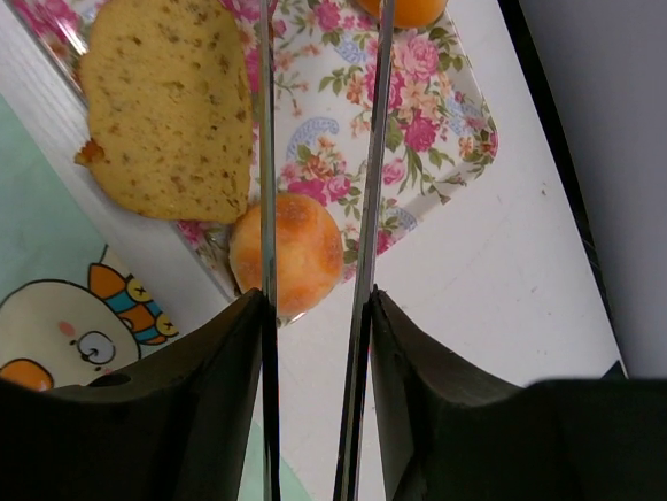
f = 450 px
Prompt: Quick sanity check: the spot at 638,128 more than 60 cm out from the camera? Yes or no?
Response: no

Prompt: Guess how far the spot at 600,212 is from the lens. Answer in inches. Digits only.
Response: 15.2

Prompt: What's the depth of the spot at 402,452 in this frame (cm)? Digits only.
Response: 7.8

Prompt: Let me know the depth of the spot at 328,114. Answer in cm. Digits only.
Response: 27.3

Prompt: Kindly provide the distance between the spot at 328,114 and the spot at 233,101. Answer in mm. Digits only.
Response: 69

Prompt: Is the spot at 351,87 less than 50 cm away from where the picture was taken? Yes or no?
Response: yes

